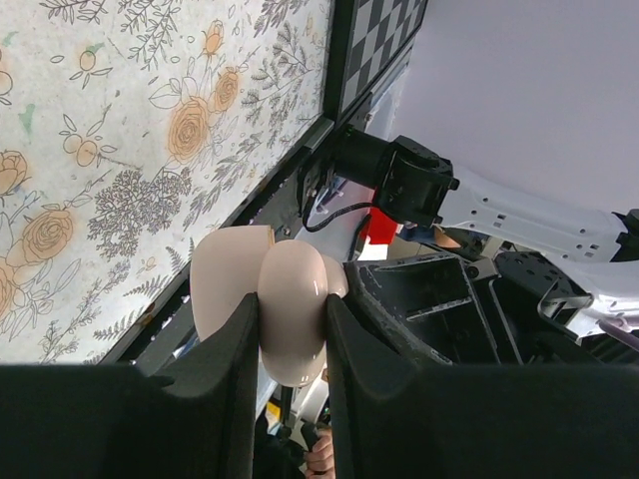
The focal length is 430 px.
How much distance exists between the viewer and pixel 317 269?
13.5 centimetres

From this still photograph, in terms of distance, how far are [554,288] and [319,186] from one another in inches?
11.00

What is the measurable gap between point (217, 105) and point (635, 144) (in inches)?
27.92

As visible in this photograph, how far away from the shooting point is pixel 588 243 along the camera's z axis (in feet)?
1.567

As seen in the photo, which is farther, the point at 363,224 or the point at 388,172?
the point at 363,224

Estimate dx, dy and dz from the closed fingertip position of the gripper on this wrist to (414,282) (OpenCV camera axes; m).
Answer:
(0.051, -0.001, 0.046)

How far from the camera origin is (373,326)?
15.9cm

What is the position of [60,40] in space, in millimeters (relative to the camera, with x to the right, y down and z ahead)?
(-102, -78, 164)

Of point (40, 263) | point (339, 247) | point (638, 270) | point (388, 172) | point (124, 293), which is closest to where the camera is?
point (40, 263)

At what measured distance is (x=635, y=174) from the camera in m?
0.730

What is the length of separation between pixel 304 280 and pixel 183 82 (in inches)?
6.54

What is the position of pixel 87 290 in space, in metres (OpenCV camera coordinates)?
(-0.132, 0.029, 0.236)

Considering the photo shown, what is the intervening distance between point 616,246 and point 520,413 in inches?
21.12

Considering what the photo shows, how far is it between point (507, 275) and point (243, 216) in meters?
0.225

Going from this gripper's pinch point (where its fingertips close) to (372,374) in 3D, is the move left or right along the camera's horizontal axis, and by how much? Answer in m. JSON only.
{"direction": "right", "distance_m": 0.018}

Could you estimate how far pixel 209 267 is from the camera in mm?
152

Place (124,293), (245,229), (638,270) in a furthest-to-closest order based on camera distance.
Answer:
(638,270)
(124,293)
(245,229)

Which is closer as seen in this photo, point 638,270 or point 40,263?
point 40,263

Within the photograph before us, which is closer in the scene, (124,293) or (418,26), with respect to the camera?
(124,293)

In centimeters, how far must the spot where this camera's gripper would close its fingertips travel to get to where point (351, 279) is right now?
2.2

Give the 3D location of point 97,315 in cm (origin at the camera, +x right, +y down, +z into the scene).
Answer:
(-13.5, 4.7, 25.4)

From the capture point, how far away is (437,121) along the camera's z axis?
0.819 m

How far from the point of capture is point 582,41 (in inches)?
24.87

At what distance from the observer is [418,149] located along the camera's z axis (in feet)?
1.667

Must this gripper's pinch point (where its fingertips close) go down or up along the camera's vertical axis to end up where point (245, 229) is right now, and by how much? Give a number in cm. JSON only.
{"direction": "up", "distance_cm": 2.4}

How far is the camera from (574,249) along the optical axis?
1.586 ft

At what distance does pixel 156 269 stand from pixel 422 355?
7.93 inches
